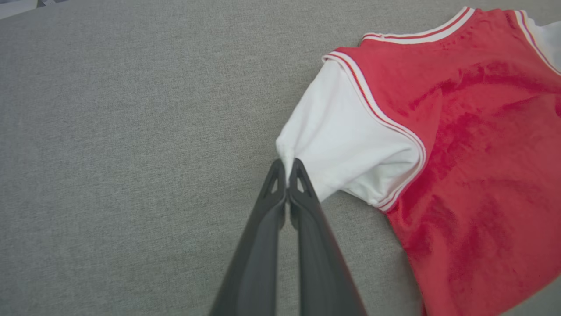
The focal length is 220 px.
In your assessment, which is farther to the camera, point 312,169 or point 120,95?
point 120,95

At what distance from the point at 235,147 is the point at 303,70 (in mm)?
102

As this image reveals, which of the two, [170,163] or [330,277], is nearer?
[330,277]

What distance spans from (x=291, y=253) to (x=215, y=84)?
0.532 feet

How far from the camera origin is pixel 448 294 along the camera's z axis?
15.3 cm

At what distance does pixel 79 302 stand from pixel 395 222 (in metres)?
0.251

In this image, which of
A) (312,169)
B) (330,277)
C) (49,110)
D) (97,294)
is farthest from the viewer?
(49,110)

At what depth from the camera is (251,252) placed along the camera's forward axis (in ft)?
0.199

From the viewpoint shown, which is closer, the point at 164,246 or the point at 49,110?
the point at 164,246

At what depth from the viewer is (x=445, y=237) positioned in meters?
0.163

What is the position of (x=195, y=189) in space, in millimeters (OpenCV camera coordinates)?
(-68, 31, 174)

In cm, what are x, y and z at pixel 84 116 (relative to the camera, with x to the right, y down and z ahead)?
(-17.4, -3.0, 18.6)

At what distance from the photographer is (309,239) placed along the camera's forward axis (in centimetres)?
6.6

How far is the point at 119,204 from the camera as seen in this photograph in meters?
0.167

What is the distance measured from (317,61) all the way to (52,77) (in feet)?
0.855

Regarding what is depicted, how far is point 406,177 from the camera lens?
157 millimetres

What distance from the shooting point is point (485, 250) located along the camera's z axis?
0.509 ft

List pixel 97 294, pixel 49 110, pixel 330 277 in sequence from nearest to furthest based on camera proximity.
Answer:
pixel 330 277
pixel 97 294
pixel 49 110

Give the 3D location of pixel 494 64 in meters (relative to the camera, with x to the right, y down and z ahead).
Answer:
(0.224, -0.089, 0.211)

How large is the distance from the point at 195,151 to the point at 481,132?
10.37 inches

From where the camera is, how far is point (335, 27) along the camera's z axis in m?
0.231

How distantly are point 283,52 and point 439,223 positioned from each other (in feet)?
0.673

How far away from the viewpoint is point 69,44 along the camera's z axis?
209 millimetres
